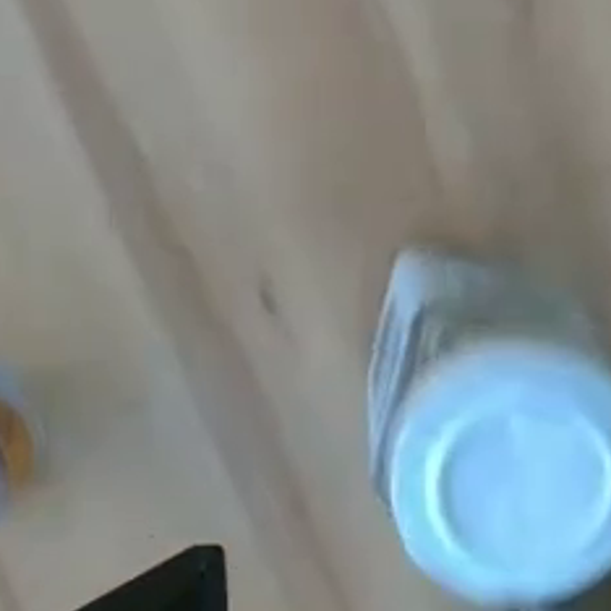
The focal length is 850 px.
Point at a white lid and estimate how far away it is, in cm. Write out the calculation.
Position in the image: (523, 466)
Edge pixels: (522, 340), (522, 604)
Apparent size = 604 - 340 = 264 px
Actual size ~ 4.8 cm
Distance from the camera = focal length * actual size / apparent size = 850 * 4.8 / 264 = 15.5 cm
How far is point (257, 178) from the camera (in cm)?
23.1
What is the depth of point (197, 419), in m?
0.254
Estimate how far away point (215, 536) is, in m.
0.268
